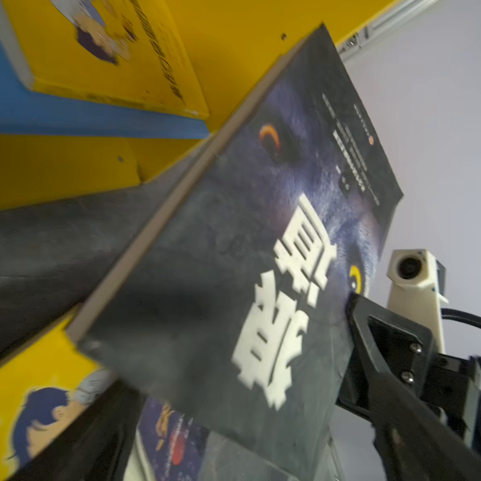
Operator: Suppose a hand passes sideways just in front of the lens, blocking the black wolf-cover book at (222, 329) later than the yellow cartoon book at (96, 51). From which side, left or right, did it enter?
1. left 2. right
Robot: 1
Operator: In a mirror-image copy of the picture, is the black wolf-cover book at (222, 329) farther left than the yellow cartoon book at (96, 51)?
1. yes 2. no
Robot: 1
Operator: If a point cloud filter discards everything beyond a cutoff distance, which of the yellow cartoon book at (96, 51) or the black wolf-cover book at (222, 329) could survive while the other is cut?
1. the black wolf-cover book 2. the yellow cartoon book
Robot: 1
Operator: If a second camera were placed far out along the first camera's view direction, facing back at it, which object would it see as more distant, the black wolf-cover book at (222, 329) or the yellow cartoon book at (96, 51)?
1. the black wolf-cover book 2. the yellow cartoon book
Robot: 1
